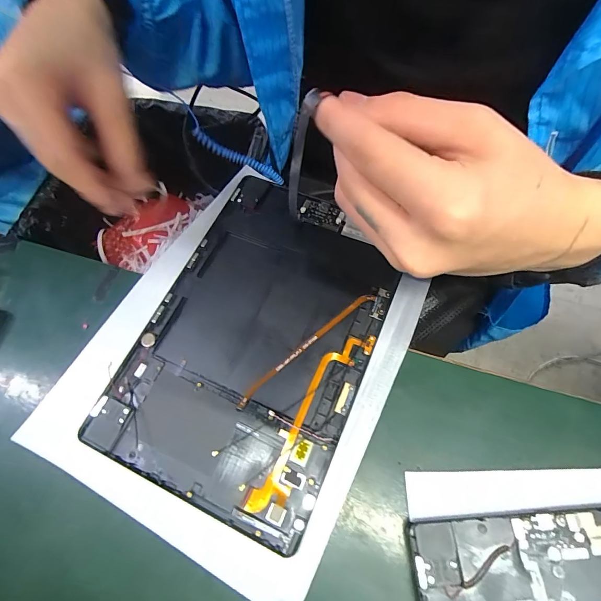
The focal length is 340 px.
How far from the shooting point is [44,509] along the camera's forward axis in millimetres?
216

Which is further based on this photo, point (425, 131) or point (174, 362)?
point (174, 362)

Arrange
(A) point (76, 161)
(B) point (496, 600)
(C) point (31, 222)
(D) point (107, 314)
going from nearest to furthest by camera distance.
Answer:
(B) point (496, 600) < (A) point (76, 161) < (D) point (107, 314) < (C) point (31, 222)

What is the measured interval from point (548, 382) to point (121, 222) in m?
1.12

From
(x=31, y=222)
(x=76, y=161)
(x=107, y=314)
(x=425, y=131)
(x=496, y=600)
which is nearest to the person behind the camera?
(x=425, y=131)

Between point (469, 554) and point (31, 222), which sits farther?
point (31, 222)

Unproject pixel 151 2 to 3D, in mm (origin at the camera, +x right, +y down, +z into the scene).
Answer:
(-115, -230, 266)

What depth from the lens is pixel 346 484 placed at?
0.687 ft

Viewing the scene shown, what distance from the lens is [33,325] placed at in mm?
264

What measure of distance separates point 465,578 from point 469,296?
249 millimetres

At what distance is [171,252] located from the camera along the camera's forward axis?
11.19 inches

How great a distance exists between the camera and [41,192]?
520 millimetres

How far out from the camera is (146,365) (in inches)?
9.53

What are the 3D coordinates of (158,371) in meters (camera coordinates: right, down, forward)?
(-0.099, 0.050, 0.240)

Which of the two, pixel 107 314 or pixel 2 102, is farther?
pixel 107 314

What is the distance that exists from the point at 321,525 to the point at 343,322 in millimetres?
126

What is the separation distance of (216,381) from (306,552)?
0.11 meters

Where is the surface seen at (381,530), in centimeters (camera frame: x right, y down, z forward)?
(4.7, 13.4, 20.1)

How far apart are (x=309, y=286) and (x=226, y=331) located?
7.0 centimetres

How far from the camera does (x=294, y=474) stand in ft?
0.69

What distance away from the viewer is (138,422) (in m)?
0.23

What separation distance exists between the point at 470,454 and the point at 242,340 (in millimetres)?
166

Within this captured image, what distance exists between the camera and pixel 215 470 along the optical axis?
0.21 metres
